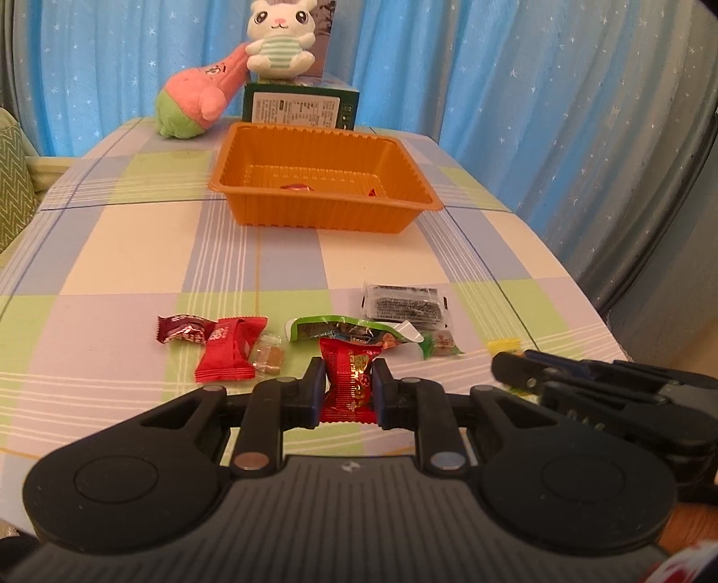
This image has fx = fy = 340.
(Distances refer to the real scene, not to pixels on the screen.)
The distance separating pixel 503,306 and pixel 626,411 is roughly 29 cm.
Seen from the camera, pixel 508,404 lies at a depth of 8 cm.
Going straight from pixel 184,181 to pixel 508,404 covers 49 cm.
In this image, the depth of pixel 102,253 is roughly 31 cm.
